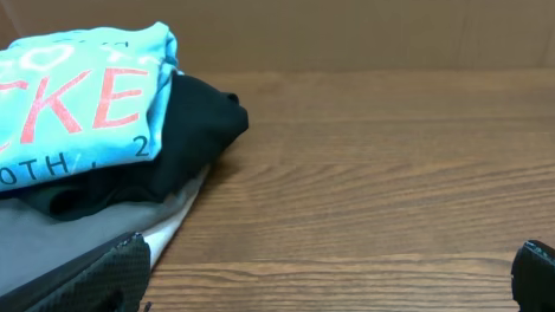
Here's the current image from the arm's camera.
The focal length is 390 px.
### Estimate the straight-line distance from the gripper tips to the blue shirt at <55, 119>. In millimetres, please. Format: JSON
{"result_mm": 254}

